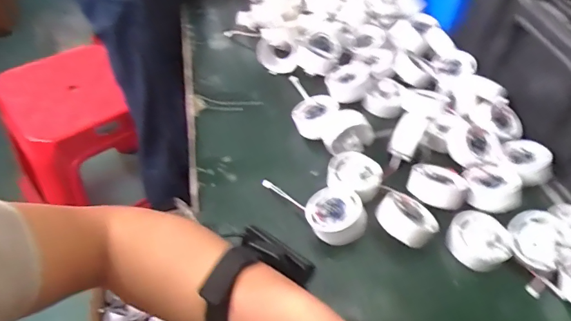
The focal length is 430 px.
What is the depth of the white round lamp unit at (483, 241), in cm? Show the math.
Edges: (445, 240), (512, 240)
True size ≈ 6.9 cm
Size in the image = 512 - 445 = 67 px
Depth = focal length * true size / size in the image = 430 * 6.9 / 67 = 44.3 cm
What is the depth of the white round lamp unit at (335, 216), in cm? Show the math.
Edges: (305, 216), (367, 216)
True size ≈ 6.3 cm
Size in the image = 367 - 305 = 62 px
Depth = focal length * true size / size in the image = 430 * 6.3 / 62 = 43.7 cm
